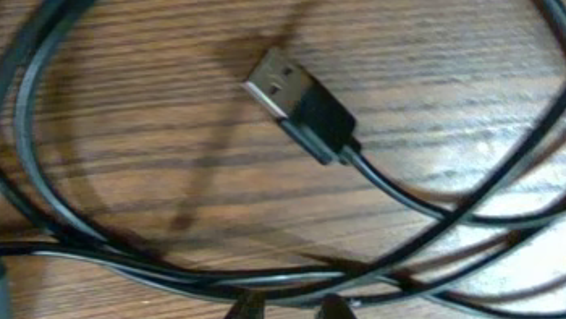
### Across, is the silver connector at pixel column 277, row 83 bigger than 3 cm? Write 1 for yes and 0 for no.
0

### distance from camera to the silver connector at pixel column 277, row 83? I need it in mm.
130 mm

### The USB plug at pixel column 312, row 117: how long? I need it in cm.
3.0 cm

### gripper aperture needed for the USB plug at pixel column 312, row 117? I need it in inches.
0.6 in

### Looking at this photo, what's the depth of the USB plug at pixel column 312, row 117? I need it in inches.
5.0 in

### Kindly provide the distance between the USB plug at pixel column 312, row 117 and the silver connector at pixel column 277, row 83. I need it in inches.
0.5 in

